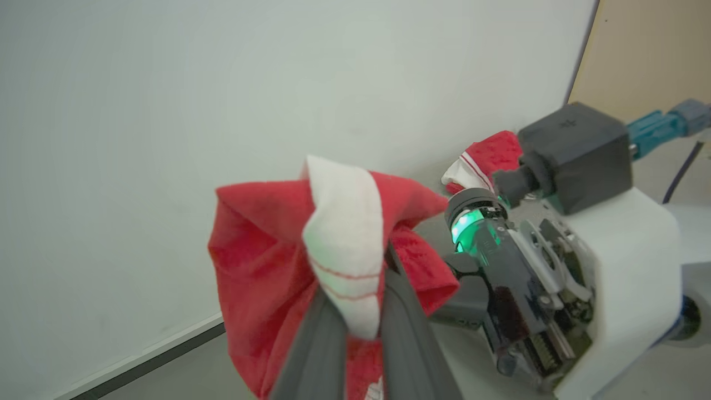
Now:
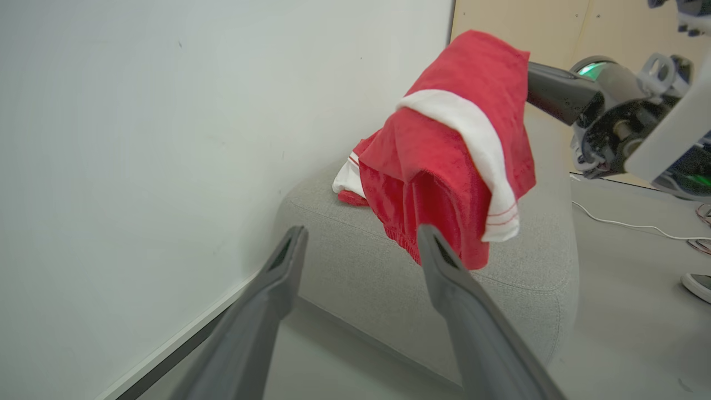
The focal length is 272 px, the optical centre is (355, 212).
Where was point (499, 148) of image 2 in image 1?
moved
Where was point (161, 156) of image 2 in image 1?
[320, 147]
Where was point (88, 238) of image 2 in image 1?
hidden
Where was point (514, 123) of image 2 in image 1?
moved
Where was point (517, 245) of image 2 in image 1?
hidden
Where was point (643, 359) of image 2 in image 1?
out of view
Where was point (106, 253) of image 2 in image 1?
hidden
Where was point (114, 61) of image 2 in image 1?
[306, 81]
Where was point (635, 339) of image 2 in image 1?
out of view
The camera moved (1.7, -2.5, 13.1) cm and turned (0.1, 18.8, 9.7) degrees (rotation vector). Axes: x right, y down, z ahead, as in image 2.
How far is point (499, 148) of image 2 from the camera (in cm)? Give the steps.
In image 1: it moved, so can't triangulate
Estimated depth ≈ 15.1 cm
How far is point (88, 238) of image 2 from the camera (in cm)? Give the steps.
In image 1: hidden, so can't triangulate
Estimated depth ≈ 39.1 cm
